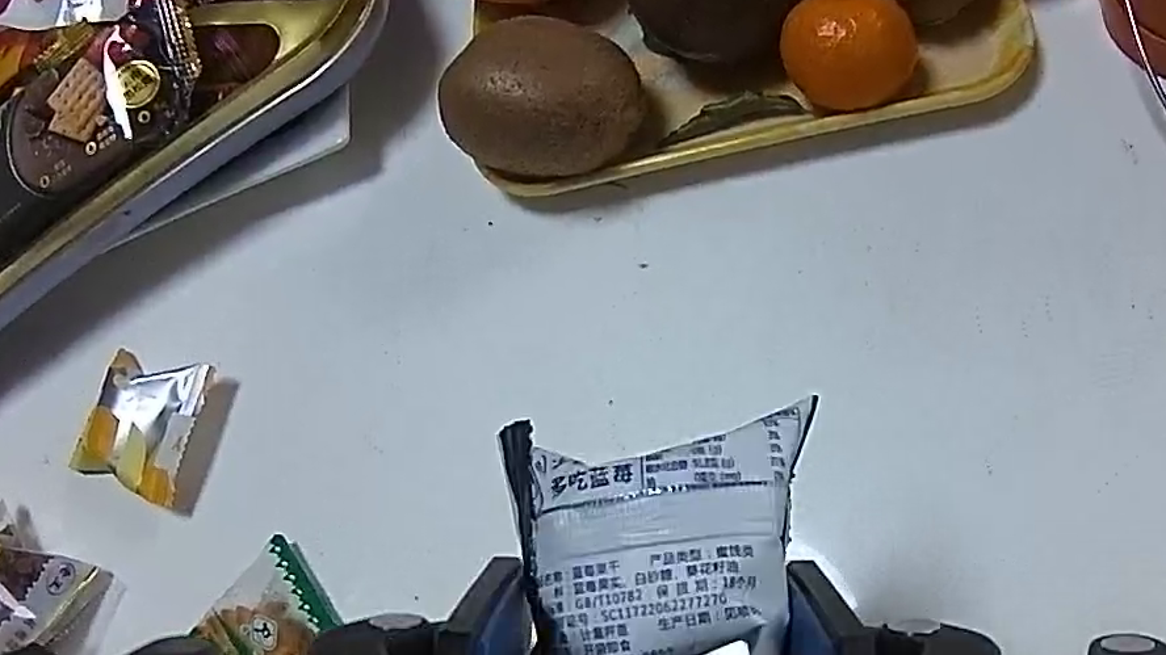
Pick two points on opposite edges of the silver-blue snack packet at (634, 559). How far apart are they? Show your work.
Real size ≈ 3.5 cm
Opposite edges: (528, 570), (785, 544)
Apparent size = √((785 - 528)² + (570 - 544)²) = 258 px
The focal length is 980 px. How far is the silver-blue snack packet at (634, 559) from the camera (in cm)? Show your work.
Distance from the camera = focal length · real size / apparent size = 980 · 3.5 / 258 = 13.3 cm
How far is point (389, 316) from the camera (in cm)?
31.9
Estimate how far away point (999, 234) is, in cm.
27.2
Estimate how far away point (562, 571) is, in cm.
13.1
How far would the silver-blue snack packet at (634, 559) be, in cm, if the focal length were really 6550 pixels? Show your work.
Distance from the camera = focal length · real size / apparent size = 6550 · 3.5 / 258 = 88.9 cm
